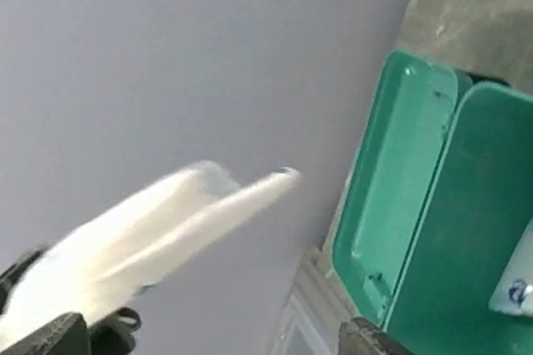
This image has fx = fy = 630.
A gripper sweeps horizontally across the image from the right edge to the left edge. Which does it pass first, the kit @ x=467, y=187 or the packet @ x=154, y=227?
the kit
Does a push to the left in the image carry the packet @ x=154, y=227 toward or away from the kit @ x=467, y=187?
away from
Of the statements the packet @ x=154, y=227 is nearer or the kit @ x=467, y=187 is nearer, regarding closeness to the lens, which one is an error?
the kit is nearer
